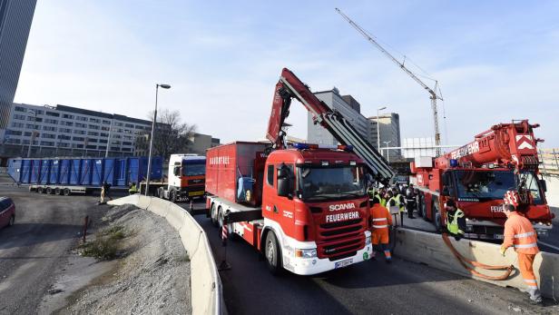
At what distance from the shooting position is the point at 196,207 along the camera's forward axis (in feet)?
57.2

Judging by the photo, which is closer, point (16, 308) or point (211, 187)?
point (16, 308)

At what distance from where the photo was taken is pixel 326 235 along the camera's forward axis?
5676 mm

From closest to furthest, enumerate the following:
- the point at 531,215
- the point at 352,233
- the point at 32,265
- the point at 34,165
the point at 352,233
the point at 531,215
the point at 32,265
the point at 34,165

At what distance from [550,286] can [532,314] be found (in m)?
1.10

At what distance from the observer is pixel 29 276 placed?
8.99 metres

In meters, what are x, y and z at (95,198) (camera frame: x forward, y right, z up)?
(25.25, -17.14, -3.81)

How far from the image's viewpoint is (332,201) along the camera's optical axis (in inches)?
229

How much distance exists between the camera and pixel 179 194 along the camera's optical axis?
1831 centimetres

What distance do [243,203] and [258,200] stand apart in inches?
33.4

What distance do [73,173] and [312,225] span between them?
30.3 meters

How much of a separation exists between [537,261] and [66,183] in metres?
34.6

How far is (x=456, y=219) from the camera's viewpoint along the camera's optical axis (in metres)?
8.02

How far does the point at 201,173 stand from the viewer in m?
19.0

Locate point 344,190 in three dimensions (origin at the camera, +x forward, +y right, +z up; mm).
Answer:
(6113, 1465, -738)

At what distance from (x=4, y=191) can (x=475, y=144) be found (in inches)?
1659

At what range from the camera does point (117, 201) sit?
826 inches

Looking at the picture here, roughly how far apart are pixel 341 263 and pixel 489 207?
592 cm

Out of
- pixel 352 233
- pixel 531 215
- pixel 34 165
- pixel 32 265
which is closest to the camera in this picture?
pixel 352 233

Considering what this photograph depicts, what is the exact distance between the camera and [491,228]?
27.0 ft

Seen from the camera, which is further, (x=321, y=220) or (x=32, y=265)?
(x=32, y=265)

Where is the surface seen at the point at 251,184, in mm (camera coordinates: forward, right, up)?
(8430, -862, -848)

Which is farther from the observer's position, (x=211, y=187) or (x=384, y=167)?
(x=211, y=187)
